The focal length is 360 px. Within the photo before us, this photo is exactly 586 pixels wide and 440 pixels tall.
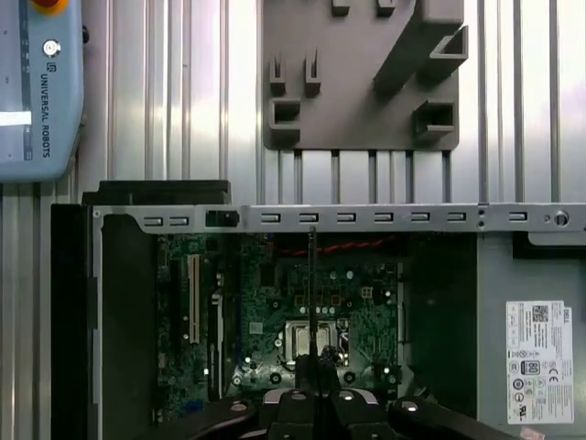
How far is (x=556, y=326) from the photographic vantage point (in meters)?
0.23

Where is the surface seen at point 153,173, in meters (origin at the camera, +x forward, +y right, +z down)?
(0.379, -0.145, -0.054)

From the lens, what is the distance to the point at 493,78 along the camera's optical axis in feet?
1.26

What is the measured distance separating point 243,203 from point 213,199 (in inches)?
5.72

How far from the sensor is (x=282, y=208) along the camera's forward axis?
0.21 meters

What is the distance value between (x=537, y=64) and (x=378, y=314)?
12.49 inches

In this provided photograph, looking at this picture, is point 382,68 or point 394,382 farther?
point 394,382

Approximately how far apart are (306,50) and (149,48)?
0.17 m

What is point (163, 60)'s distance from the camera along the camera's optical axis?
37.9 cm

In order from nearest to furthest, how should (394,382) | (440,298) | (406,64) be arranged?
(440,298)
(406,64)
(394,382)

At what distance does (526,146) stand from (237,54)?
1.054 feet

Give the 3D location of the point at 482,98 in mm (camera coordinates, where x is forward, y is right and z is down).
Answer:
(384, 204, -135)

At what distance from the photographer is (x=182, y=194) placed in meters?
0.24

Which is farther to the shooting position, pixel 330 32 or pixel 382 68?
pixel 330 32

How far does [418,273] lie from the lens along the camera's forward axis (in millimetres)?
335

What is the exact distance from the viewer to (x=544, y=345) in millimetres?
228

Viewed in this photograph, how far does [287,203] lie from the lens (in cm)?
38.0

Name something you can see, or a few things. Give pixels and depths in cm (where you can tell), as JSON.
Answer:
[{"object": "motherboard", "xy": [366, 311], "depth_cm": 37.0}, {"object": "ram", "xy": [313, 293]}, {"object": "pendant", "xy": [37, 83], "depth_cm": 34.0}]
